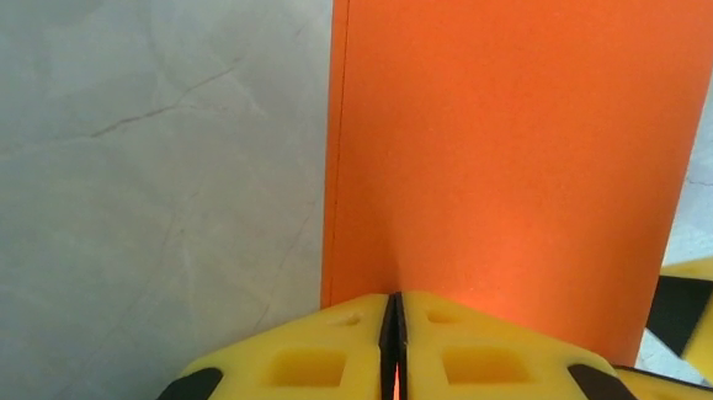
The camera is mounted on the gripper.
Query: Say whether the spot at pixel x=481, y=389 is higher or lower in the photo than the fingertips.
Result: lower
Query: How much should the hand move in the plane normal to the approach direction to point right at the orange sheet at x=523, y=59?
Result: 2.4 cm to the right / 4.5 cm up
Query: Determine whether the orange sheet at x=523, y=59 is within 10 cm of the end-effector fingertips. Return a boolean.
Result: true
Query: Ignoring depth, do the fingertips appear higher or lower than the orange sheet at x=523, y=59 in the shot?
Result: lower
